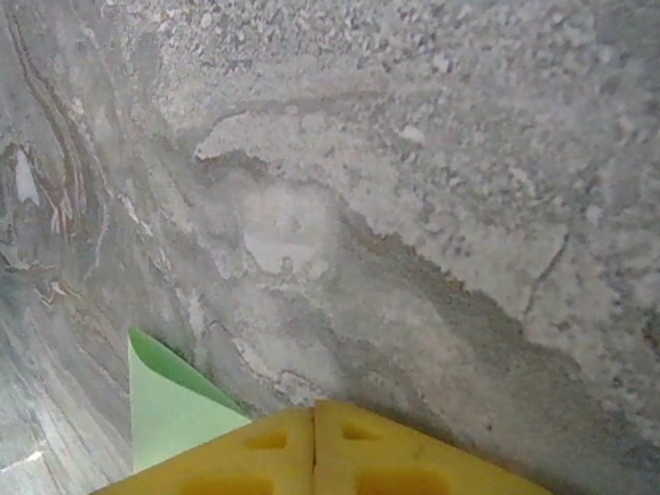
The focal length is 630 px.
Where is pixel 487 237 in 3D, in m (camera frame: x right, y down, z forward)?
(0.018, -0.001, 0.071)

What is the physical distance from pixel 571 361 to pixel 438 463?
0.064 ft

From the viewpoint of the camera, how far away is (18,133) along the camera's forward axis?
0.192 metres

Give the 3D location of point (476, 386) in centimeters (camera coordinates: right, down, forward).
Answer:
(1.8, 1.7, 7.7)

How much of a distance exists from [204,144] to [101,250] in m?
0.061

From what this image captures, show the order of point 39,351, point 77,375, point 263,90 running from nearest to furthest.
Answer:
point 263,90, point 77,375, point 39,351

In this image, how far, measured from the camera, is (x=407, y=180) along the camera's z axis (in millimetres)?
78

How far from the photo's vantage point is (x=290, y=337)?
0.104 meters

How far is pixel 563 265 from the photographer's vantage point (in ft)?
0.214

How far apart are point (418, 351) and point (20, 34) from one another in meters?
0.158

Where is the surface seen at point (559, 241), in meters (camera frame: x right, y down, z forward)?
(0.024, -0.001, 0.065)

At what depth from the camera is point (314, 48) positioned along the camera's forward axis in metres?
0.085

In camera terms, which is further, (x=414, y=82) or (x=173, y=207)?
(x=173, y=207)

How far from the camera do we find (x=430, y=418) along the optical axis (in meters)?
0.084

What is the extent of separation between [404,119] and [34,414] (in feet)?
0.716

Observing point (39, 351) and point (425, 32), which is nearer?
point (425, 32)

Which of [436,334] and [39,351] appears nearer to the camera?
[436,334]

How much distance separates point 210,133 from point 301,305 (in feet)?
0.115

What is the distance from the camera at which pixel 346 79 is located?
8.2cm

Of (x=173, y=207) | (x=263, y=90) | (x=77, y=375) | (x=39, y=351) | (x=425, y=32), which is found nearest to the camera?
(x=425, y=32)

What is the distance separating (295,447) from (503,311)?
0.098 feet

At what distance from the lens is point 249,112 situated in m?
0.100

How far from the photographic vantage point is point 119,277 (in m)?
0.152
